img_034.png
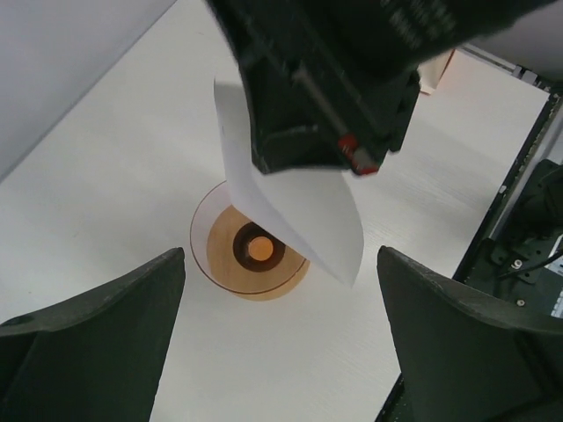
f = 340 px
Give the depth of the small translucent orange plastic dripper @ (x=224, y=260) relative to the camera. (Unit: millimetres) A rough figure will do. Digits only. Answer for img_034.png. 391
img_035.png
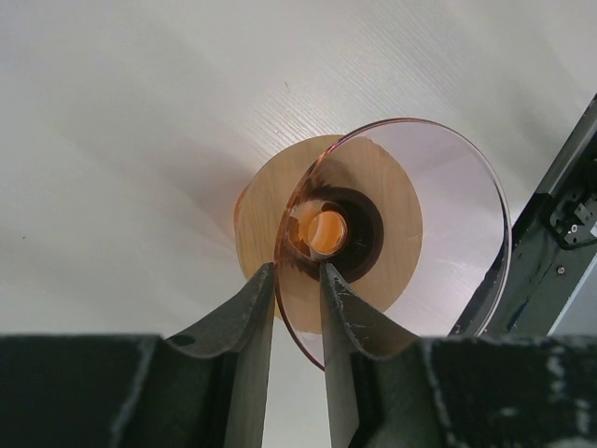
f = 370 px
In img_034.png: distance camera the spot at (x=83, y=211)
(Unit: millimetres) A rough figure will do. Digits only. 562
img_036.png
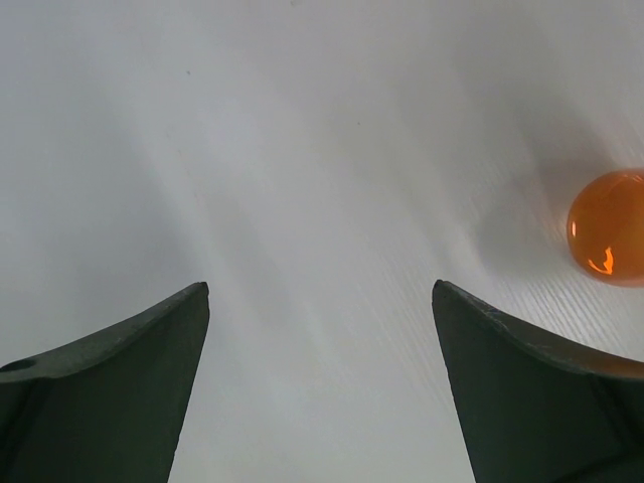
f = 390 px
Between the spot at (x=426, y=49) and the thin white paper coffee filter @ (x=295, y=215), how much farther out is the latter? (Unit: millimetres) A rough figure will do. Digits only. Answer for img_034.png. 116
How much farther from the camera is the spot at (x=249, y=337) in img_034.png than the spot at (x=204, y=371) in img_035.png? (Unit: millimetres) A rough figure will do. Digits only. 443
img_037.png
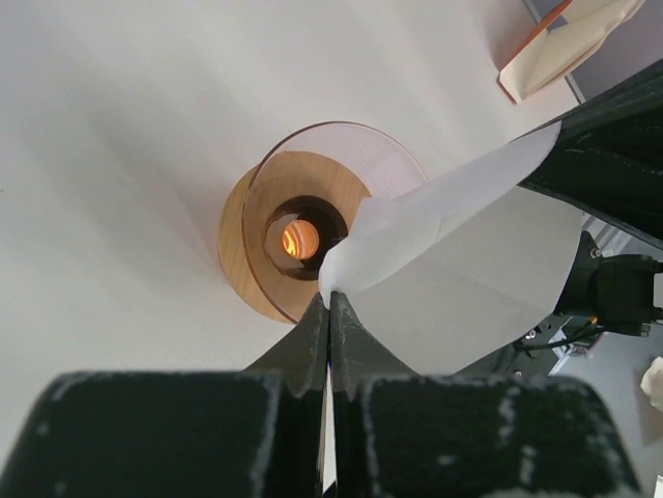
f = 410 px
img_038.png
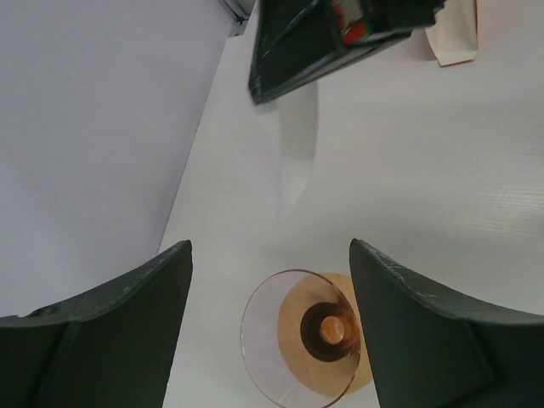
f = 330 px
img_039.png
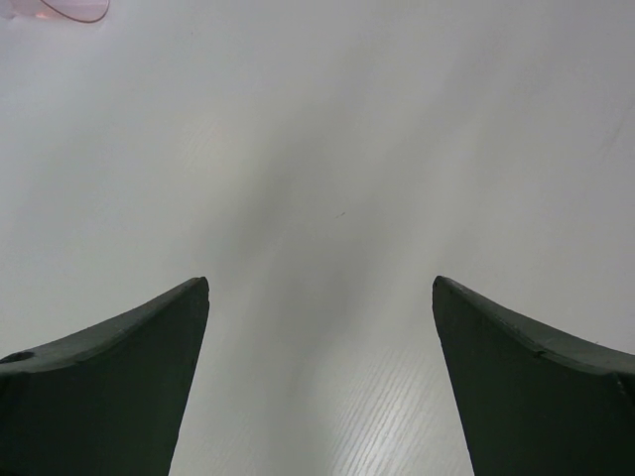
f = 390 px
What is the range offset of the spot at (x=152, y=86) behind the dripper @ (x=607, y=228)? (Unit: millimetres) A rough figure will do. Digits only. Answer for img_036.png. 44
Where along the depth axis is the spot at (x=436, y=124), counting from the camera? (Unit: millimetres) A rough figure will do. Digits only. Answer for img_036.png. 308
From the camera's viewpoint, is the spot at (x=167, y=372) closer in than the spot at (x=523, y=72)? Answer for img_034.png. Yes.
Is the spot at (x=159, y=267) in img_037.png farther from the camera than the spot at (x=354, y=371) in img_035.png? Yes.
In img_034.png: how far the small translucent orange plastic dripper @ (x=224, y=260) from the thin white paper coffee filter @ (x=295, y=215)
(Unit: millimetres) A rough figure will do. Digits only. 192
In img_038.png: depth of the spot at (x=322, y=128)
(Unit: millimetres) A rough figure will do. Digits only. 571
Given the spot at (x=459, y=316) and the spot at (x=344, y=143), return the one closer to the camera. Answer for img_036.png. spot at (x=459, y=316)
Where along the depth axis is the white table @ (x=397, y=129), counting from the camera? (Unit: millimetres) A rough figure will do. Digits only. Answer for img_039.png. 381
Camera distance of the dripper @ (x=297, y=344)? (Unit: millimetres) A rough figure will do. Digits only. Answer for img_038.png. 358
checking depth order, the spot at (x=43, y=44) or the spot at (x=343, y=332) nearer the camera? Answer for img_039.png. spot at (x=343, y=332)
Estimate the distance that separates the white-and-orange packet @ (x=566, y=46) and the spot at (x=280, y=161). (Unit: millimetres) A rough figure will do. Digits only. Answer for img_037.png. 442
